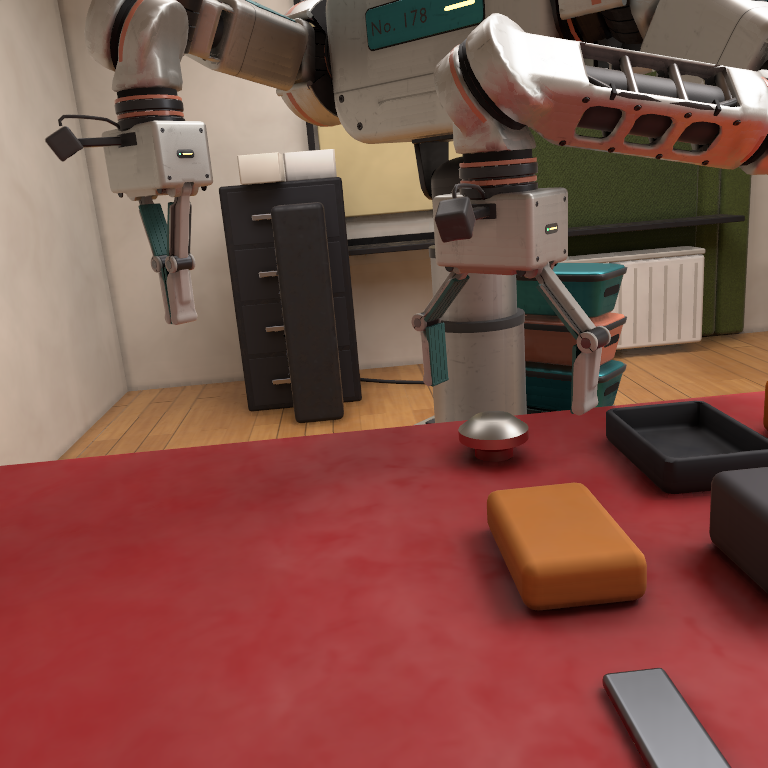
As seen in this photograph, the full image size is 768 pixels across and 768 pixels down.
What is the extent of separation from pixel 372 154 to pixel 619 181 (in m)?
1.314

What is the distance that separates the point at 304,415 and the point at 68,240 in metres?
1.400

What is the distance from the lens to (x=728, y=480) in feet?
1.415

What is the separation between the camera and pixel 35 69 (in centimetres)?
320.7

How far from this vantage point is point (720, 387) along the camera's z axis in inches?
128.78

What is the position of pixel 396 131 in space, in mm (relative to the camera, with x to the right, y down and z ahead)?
(19, -390, 1122)

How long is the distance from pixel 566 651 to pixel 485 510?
0.170m

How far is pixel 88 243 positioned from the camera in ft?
12.049

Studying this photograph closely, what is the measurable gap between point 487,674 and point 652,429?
0.359m

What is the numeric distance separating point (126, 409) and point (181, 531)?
339.1 cm

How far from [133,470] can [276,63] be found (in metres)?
0.741

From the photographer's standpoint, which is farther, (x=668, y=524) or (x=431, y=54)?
(x=431, y=54)

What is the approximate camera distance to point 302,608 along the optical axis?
42.4 cm

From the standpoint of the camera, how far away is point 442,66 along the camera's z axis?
56.6 cm

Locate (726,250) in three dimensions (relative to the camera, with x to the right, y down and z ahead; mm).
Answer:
(1895, -739, 4019)

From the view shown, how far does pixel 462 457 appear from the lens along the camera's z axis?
2.083 feet

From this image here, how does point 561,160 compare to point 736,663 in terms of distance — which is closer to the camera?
point 736,663

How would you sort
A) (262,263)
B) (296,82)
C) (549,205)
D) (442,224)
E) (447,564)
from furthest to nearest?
(262,263), (296,82), (549,205), (442,224), (447,564)

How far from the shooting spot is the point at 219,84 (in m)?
3.705

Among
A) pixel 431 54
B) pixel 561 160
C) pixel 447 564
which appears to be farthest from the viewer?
pixel 561 160

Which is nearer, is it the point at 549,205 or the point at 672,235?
the point at 549,205

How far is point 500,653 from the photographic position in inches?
14.56

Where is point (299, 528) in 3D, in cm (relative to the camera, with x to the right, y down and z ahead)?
(-6.1, 10.5, 52.6)
